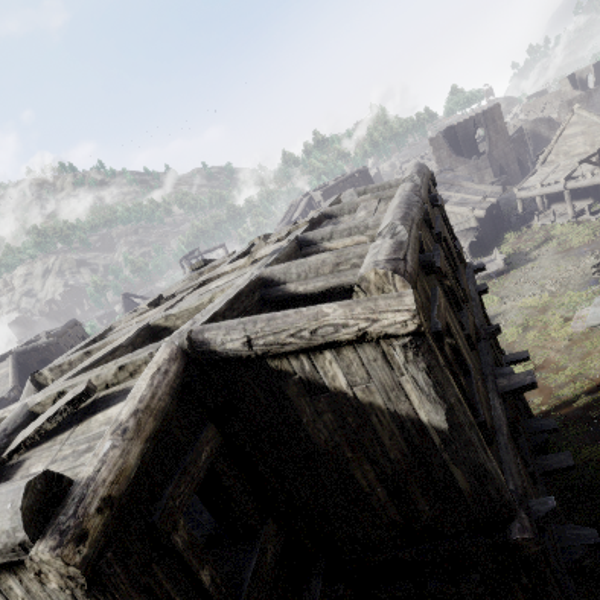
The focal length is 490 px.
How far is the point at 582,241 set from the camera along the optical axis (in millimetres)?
30117

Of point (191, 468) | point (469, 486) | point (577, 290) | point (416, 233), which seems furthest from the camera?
point (577, 290)

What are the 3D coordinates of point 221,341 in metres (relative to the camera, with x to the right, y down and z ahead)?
(-0.79, 0.45, 4.92)

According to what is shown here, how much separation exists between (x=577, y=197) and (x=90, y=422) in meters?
38.9

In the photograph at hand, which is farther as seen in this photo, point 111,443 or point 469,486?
point 469,486

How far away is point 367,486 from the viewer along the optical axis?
4912 mm

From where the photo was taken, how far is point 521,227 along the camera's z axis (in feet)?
124

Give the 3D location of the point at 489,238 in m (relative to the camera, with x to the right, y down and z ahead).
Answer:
(14.66, -4.45, 38.54)

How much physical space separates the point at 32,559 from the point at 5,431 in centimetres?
285

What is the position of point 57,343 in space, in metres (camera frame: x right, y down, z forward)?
(-13.37, 2.56, 26.94)

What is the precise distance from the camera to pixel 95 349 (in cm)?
832

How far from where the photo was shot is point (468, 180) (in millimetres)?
43249

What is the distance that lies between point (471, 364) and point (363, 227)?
342 centimetres

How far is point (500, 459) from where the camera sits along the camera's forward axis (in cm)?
555

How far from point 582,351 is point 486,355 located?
14037 millimetres

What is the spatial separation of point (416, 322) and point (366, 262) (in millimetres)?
897

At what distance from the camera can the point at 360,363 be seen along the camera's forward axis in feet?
15.1

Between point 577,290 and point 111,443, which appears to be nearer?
point 111,443

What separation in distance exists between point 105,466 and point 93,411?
156 centimetres

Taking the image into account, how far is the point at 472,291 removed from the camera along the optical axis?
36.4ft

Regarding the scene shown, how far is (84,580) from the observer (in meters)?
2.95

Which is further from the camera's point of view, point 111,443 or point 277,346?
point 277,346

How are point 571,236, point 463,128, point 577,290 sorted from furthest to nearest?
point 463,128 > point 571,236 > point 577,290
